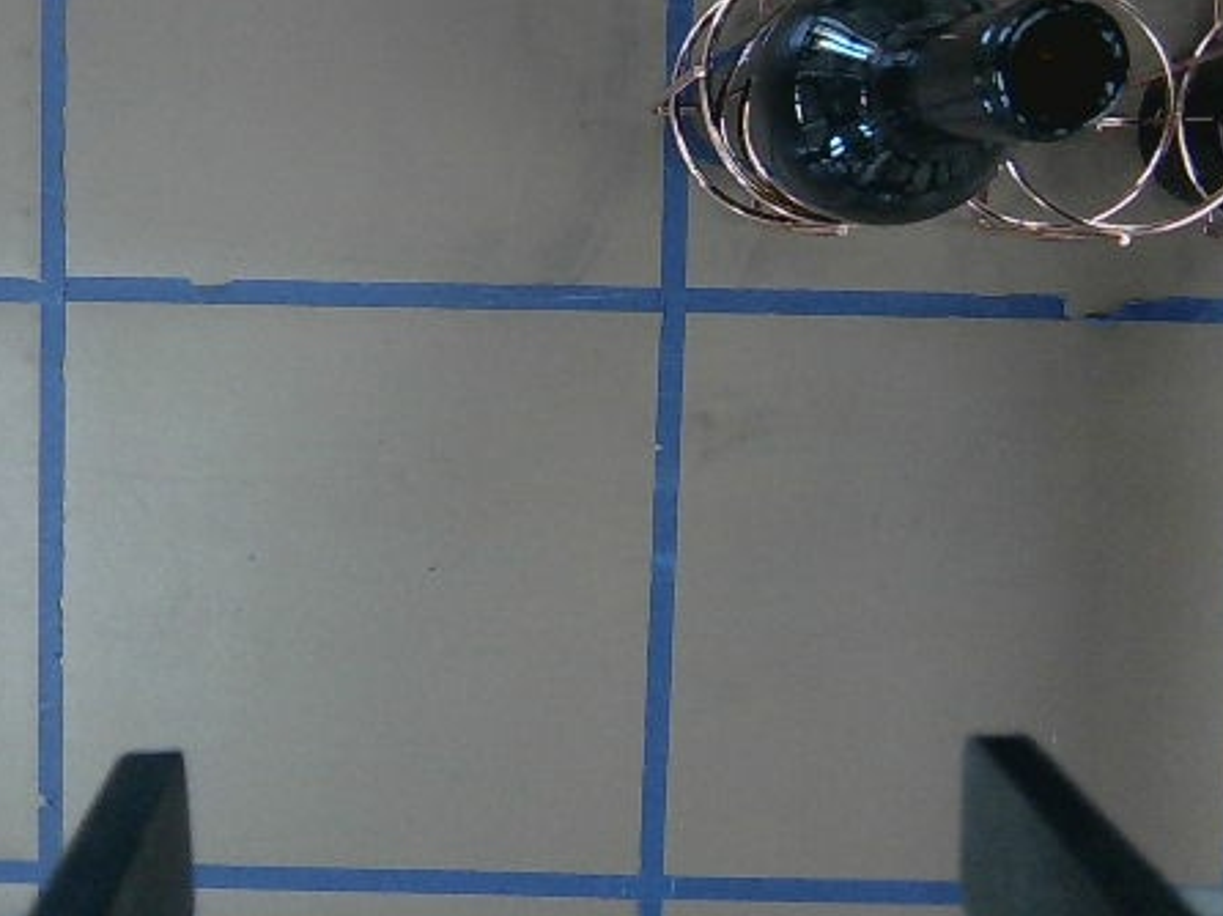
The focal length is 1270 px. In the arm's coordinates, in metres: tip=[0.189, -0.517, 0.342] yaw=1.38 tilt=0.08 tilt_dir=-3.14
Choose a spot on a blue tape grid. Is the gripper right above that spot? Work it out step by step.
Blue tape grid: pixel (706, 887)
Spot straight below the gripper: (520, 441)
Offset right in the image ≈ 0.072 m
Offset up in the image ≈ -0.185 m
Image right, in the arm's axes = (cos(yaw), sin(yaw)) = (cos(1.38), sin(1.38)) = (0.190, 0.982)
Image up, in the arm's axes = (-sin(yaw), cos(yaw)) = (-0.982, 0.190)
Move = offset right × image right + offset up × image up = 0.072 × (0.190, 0.982) + (-0.185) × (-0.982, 0.190) = (0.195, 0.036) m
Target = tip + move = (0.189, -0.517) + (0.195, 0.036) = (0.384, -0.481) m
Distance to move = √(0.195² + 0.036²) = 0.198 m
Lined up (within 0.02 m)? 0.198 ≥ 0.02, so no
